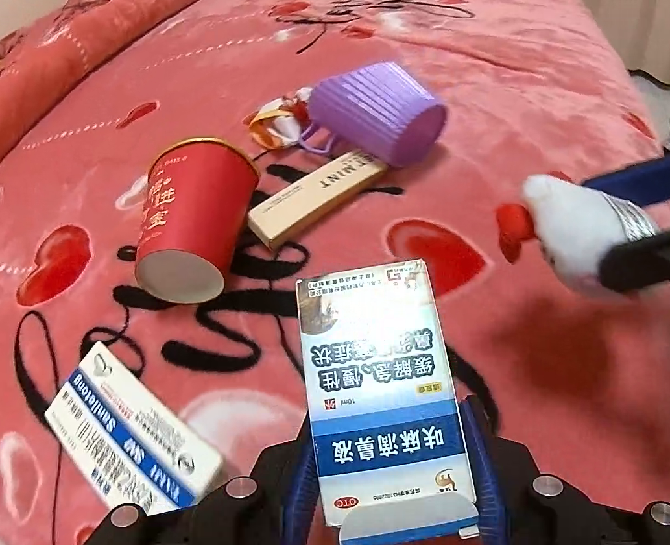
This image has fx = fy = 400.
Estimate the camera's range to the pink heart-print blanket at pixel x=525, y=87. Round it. The pink heart-print blanket at pixel x=525, y=87 sits about 32 centimetres away.
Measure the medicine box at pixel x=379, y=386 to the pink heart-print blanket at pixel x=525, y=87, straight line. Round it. I'd say 34 centimetres.
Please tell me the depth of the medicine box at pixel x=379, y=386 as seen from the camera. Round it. Close to 9 centimetres.
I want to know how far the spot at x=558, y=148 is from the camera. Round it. About 25 centimetres.
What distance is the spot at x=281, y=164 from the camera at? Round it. Its depth is about 28 centimetres.
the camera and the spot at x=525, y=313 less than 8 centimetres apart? no
